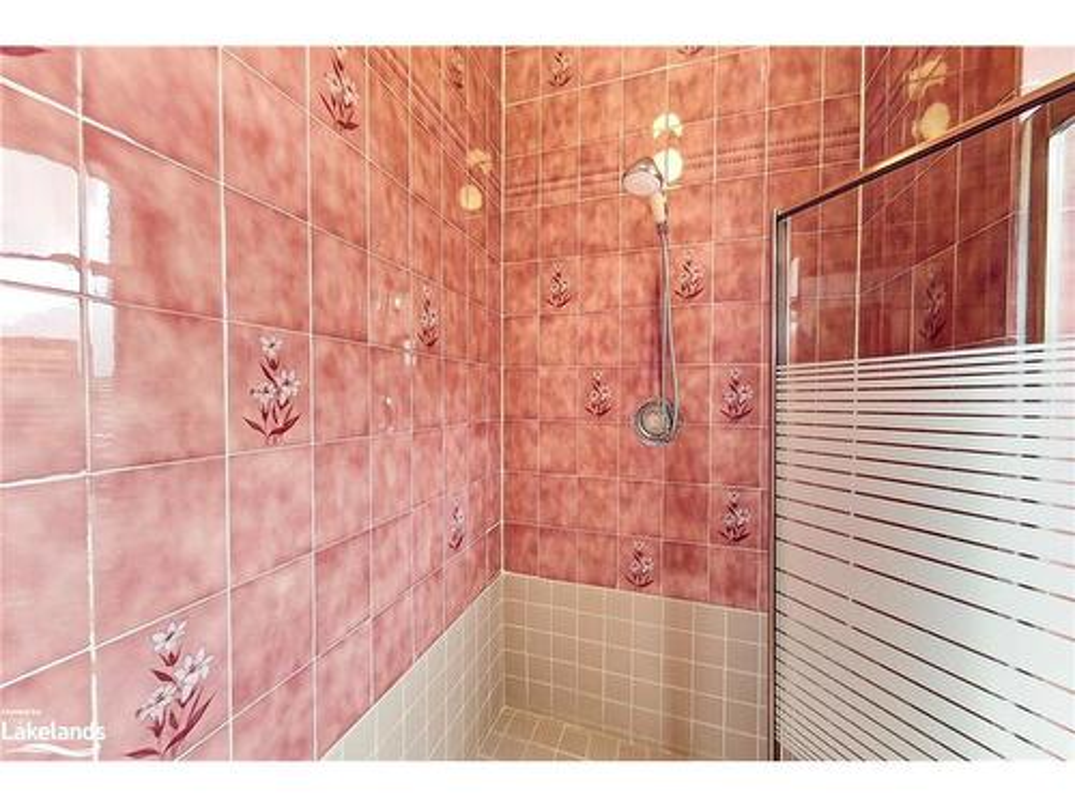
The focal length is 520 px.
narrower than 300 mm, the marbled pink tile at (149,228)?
Yep

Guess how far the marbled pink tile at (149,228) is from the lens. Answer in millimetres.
557 mm

